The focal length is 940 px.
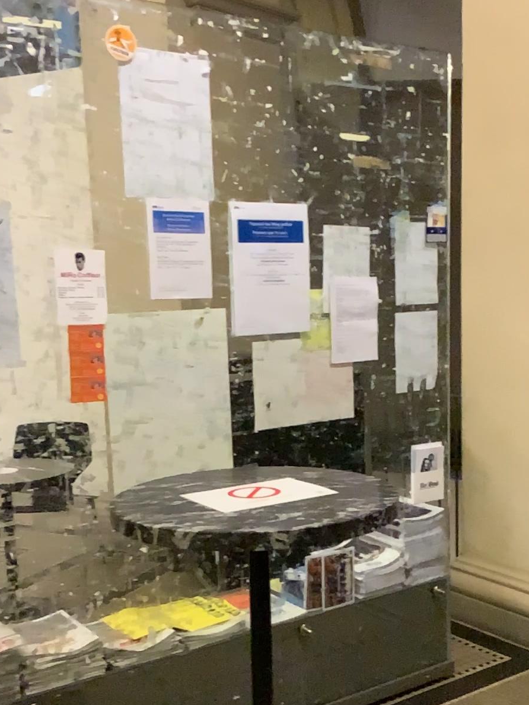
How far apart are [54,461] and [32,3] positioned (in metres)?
1.26

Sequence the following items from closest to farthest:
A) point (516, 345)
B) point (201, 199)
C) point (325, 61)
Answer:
point (201, 199), point (325, 61), point (516, 345)

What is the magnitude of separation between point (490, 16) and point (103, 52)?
76.5 inches

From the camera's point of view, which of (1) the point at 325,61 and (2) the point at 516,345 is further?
(2) the point at 516,345

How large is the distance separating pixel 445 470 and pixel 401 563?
2.59ft

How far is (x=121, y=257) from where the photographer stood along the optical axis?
2835 mm

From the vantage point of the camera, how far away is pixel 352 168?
3.29m

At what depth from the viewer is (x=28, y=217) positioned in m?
2.68

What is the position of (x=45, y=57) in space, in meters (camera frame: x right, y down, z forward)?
(-0.59, -0.80, 2.68)

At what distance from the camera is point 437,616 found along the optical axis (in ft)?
12.0

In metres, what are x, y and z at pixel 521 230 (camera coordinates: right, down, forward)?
(1.07, -0.51, 3.92)

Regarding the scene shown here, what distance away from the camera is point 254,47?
3.04 meters

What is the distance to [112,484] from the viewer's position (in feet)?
9.37

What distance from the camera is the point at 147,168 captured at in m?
2.87

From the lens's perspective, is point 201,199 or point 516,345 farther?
point 516,345

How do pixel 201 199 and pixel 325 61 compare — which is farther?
pixel 325 61

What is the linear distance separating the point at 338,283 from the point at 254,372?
1.47 ft

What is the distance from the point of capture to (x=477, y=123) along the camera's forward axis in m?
4.08

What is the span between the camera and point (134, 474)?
289cm

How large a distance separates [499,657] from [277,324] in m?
1.79

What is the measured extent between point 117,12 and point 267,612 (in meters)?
1.91

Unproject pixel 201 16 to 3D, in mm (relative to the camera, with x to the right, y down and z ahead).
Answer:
(-187, -1010, 2935)

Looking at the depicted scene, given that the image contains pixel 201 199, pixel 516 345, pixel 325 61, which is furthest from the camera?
pixel 516 345
